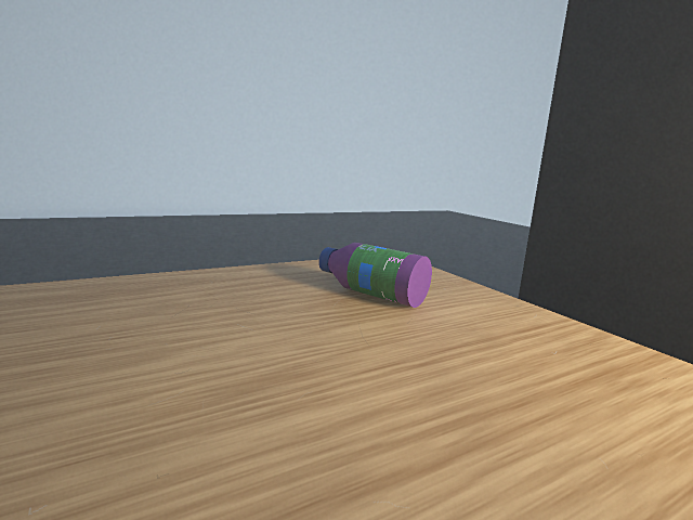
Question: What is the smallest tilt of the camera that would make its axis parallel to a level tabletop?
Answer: 14°

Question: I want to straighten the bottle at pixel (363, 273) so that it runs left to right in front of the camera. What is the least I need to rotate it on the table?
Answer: 36°

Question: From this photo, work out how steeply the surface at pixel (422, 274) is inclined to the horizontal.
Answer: 90°

